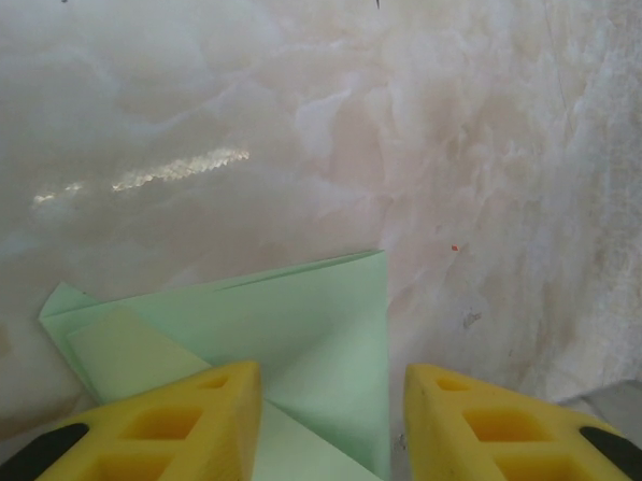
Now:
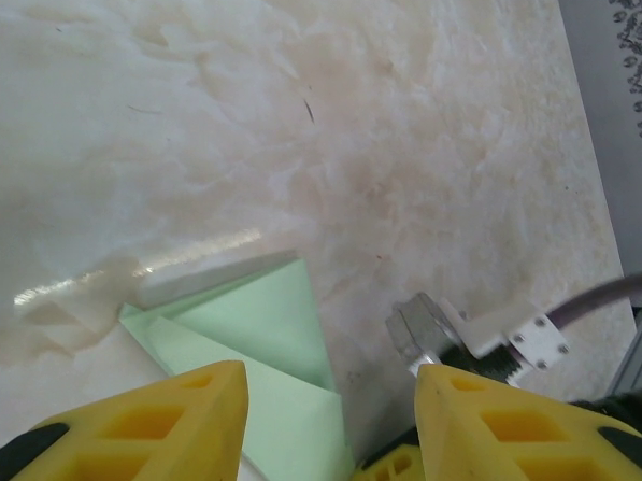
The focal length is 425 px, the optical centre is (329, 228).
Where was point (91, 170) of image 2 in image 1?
out of view
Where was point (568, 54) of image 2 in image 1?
out of view
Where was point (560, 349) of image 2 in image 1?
moved
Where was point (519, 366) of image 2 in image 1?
moved
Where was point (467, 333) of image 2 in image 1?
moved
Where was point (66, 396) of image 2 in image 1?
out of view
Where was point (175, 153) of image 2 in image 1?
[90, 40]
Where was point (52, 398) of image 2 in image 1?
out of view
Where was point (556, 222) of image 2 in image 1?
[634, 183]
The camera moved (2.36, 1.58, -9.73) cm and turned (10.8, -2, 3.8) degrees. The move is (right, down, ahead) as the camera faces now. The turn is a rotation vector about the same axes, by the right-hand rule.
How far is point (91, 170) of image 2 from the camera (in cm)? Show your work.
Match in image 1: out of view, so can't triangulate
Estimated depth ≈ 15.3 cm
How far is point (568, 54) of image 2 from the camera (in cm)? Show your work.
Match in image 1: out of view, so can't triangulate
Estimated depth ≈ 51.7 cm
